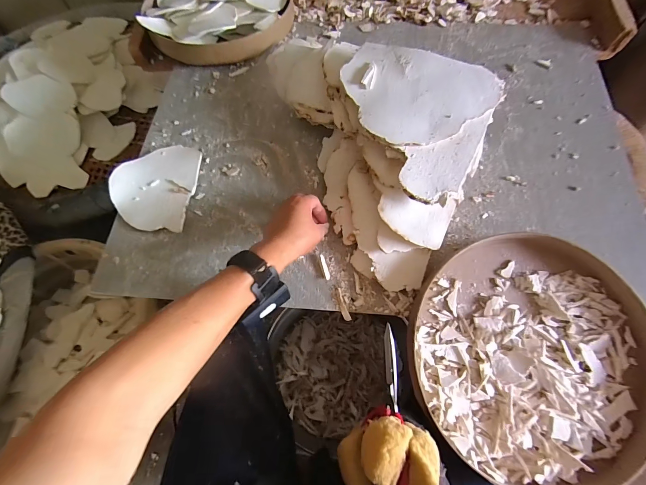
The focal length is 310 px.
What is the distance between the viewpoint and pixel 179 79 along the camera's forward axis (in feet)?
1.949

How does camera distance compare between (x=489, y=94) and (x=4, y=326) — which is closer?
(x=489, y=94)

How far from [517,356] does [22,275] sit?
1001 mm

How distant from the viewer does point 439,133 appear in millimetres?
427

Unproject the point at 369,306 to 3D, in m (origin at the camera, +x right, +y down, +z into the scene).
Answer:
(0.064, 0.089, 0.432)

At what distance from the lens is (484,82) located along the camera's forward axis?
1.451ft

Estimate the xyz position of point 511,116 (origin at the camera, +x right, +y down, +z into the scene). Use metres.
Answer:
(0.332, -0.221, 0.549)

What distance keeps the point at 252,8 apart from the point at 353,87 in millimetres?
340

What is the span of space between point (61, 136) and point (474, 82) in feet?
3.181

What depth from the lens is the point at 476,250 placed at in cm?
43.9

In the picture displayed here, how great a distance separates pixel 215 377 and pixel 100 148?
30.31 inches

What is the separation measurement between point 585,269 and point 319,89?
0.467 meters

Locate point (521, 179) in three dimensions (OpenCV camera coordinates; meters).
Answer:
(0.320, -0.102, 0.504)

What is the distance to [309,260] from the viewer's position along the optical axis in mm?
457

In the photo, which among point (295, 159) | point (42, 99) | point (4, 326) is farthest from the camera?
point (42, 99)

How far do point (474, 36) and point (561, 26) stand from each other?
181 mm

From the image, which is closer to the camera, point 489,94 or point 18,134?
point 489,94

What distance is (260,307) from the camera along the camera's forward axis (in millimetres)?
371

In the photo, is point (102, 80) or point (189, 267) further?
point (102, 80)

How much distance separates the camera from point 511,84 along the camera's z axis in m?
0.573

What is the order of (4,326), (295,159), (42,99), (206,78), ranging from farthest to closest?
(42,99) → (4,326) → (206,78) → (295,159)

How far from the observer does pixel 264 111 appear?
1.833 ft

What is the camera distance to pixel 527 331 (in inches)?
16.11
